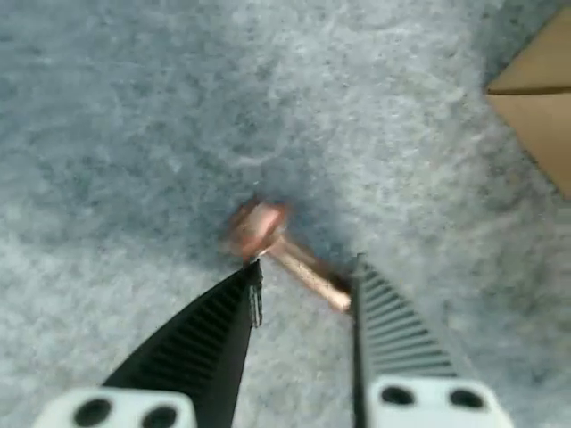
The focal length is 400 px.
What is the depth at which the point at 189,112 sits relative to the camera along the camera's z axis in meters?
0.114

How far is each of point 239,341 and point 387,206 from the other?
0.061m

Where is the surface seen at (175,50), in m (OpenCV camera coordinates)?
(-0.030, -0.045, 0.110)

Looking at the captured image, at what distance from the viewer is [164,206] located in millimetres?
119

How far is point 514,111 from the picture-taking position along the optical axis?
11.8cm

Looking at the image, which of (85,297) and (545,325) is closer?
(85,297)

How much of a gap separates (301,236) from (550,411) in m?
0.126

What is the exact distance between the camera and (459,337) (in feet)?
0.470

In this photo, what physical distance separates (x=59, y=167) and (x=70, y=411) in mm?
69

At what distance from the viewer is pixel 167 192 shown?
0.388ft

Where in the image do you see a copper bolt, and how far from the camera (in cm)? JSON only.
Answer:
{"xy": [287, 254], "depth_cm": 12.6}

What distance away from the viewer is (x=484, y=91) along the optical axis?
12.4cm

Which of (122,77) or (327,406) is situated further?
(327,406)

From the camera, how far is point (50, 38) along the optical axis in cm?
10.5

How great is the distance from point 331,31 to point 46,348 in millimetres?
127

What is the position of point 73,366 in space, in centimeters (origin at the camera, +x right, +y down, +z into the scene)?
(-6.7, 4.8, 12.7)

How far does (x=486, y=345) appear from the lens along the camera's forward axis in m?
0.146
